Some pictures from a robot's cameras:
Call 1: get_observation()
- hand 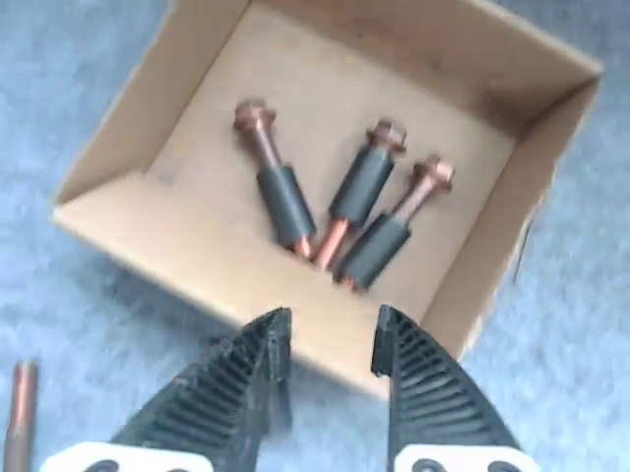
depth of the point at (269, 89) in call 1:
21.1 cm.
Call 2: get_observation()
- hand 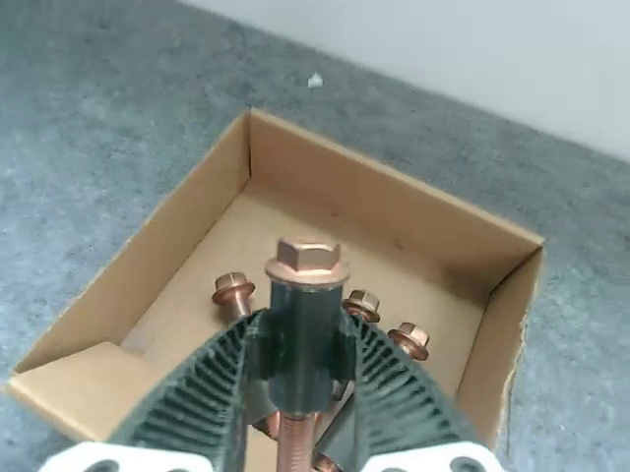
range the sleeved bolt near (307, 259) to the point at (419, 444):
4.4 cm.
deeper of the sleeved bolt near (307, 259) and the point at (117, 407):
The point at (117, 407).
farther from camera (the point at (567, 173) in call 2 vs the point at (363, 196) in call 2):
The point at (567, 173) in call 2.
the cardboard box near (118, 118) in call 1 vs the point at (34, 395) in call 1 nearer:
The cardboard box near (118, 118) in call 1.
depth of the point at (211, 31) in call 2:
31.8 cm.
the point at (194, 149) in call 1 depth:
20.7 cm.
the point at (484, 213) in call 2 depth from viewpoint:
19.8 cm.
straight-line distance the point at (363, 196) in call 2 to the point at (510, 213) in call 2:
9.9 cm.
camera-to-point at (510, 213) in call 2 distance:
26.3 cm.
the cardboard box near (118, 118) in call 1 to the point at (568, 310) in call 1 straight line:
21.4 cm.
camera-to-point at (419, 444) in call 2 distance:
7.7 cm.
